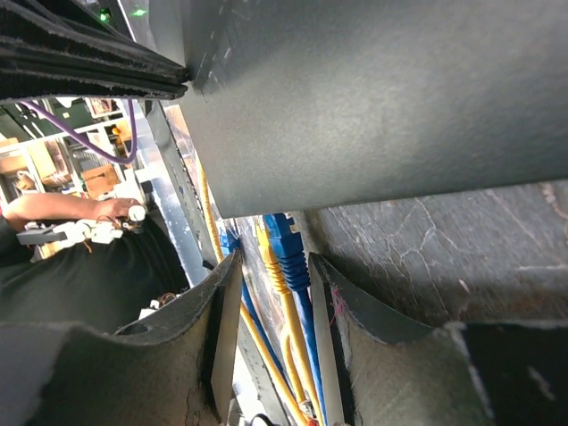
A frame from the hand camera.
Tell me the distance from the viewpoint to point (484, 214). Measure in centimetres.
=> 7.1 cm
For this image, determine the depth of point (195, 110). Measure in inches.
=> 5.7 in
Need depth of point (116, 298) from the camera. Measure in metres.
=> 0.868 m
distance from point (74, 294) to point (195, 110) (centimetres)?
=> 89.3 cm
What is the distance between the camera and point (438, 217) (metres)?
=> 0.082 m
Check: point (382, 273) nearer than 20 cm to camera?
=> yes
